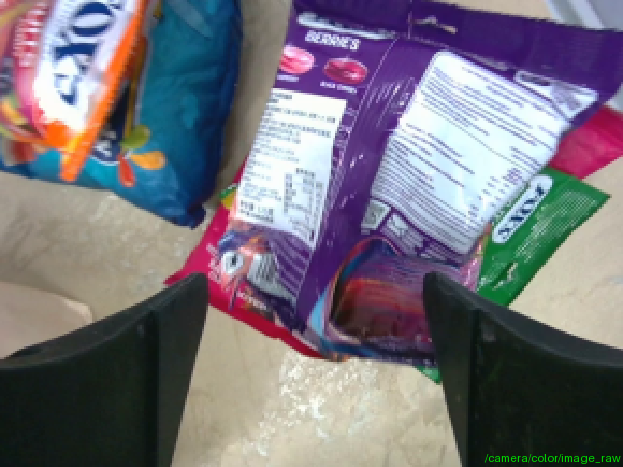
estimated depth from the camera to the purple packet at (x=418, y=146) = 13.7 centimetres
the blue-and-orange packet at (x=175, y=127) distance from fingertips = 14.1 centimetres
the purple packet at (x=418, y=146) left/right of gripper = Right
